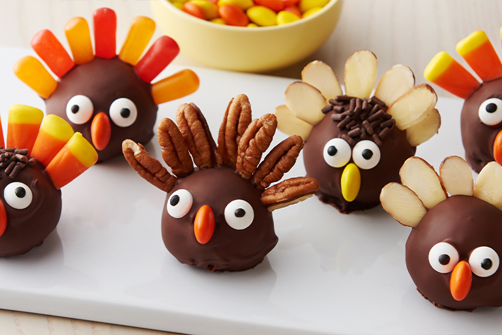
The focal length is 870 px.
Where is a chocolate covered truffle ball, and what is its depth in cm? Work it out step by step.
Location: (222, 186)
Endpoints: (193, 104), (238, 270)
Span in pixels = sqrt((238 - 193)^2 + (270 - 104)^2) = 172 px
Physical span: about 5.5 cm
Distance = focal length * physical span / span in pixels = 870 * 5.5 / 172 = 27.8 cm
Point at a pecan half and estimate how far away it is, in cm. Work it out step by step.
Location: (233, 128)
Endpoints: (224, 163), (242, 94)
Span in pixels = sqrt((242 - 224)^2 + (163 - 94)^2) = 71 px
Physical span: about 2.3 cm
Distance = focal length * physical span / span in pixels = 870 * 2.3 / 71 = 28.2 cm
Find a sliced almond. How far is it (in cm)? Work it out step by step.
Location: (422, 181)
Endpoints: (406, 160), (439, 202)
Span in pixels = sqrt((439 - 406)^2 + (202 - 160)^2) = 53 px
Physical span: about 1.7 cm
Distance = focal length * physical span / span in pixels = 870 * 1.7 / 53 = 27.9 cm
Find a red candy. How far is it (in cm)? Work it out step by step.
Location: (105, 32)
Endpoints: (103, 8), (106, 58)
Span in pixels = sqrt((106 - 103)^2 + (58 - 8)^2) = 50 px
Physical span: about 1.9 cm
Distance = focal length * physical span / span in pixels = 870 * 1.9 / 50 = 33.1 cm
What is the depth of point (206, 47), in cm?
36.8
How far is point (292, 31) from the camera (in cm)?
36.3
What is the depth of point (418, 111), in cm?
29.4
